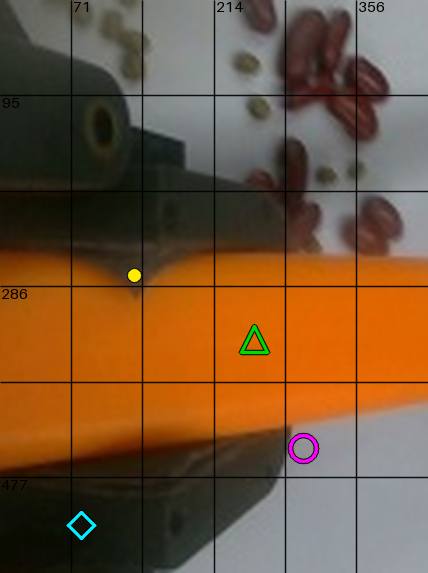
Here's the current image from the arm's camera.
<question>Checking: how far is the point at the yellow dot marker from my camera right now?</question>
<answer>7.9 cm.</answer>
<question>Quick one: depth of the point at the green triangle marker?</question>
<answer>8.2 cm.</answer>
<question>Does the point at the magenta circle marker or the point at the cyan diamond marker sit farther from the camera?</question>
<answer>The point at the magenta circle marker.</answer>
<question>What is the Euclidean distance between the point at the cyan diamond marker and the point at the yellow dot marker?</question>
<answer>2.5 cm.</answer>
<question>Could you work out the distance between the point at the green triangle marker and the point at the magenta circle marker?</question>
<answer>12.0 cm.</answer>
